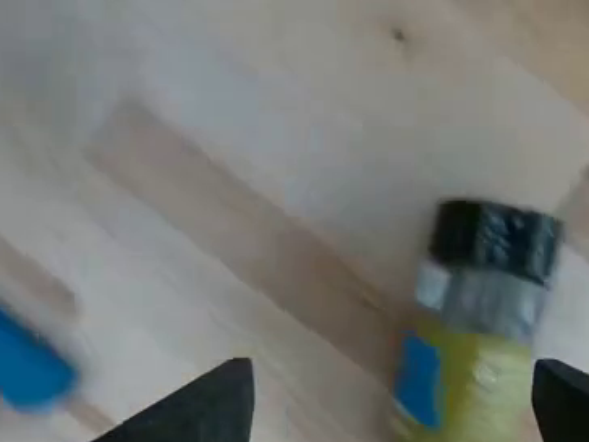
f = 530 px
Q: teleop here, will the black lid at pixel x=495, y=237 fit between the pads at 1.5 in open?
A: Yes
